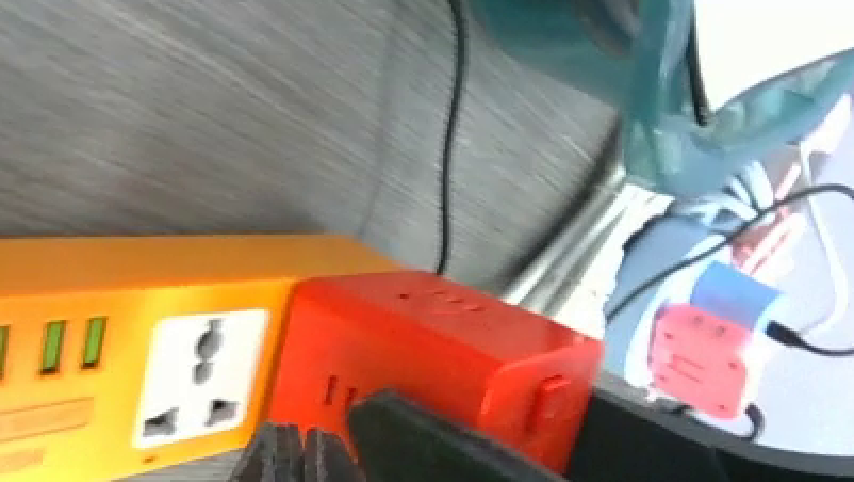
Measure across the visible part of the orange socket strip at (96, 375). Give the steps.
Actual span ≈ 5.5 cm
Opposite edges: (95, 239), (98, 480)
Span in the image = sqrt((98 - 95)^2 + (480 - 239)^2) = 241 px
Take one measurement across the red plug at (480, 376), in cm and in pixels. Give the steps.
Actual span ≈ 7.8 cm
Opposite edges: (286, 335), (586, 399)
Span in the image = sqrt((586 - 286)^2 + (399 - 335)^2) = 307 px
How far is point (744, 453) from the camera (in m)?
0.211
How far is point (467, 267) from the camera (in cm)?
35.0
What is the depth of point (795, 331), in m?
0.466
